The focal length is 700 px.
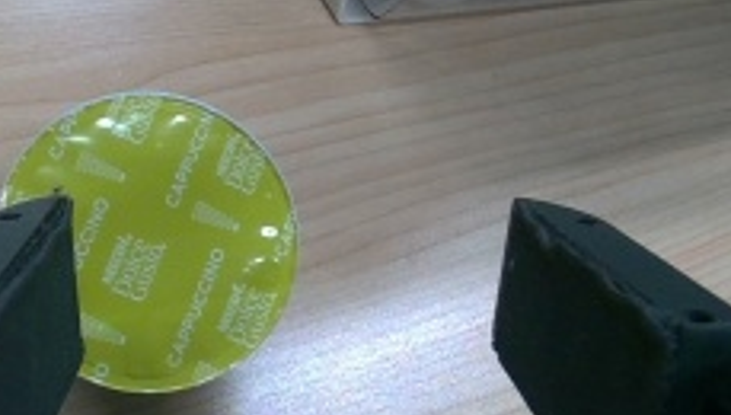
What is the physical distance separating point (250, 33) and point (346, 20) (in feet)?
0.108

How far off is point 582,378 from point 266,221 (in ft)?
0.195

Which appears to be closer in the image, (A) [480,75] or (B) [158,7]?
(B) [158,7]

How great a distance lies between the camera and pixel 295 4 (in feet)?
0.738

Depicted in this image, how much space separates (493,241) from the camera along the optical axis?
193mm

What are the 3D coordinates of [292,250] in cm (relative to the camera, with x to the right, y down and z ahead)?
(-1.4, 0.8, 12.6)

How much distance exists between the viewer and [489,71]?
0.237 meters

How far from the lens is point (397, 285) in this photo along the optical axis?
6.81 inches

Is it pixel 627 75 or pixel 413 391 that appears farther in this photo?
pixel 627 75

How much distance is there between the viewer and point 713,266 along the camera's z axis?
216 mm

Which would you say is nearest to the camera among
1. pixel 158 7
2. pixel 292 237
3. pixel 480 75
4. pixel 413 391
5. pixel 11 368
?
pixel 11 368

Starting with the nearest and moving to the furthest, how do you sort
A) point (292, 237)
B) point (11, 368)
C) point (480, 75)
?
1. point (11, 368)
2. point (292, 237)
3. point (480, 75)

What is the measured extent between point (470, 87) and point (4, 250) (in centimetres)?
17.4

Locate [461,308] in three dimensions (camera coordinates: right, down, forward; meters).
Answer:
(0.023, 0.025, 0.176)

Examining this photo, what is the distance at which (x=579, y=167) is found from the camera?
0.730 feet

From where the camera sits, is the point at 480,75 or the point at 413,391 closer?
the point at 413,391

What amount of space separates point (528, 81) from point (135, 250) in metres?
0.162

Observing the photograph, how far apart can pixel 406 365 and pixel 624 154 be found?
11.3cm

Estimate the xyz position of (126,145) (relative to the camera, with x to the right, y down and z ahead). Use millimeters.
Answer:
(-42, -11, 118)

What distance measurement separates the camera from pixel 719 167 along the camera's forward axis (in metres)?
0.246

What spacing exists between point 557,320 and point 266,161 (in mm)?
58

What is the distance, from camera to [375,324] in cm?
16.4

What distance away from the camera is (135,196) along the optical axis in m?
0.117
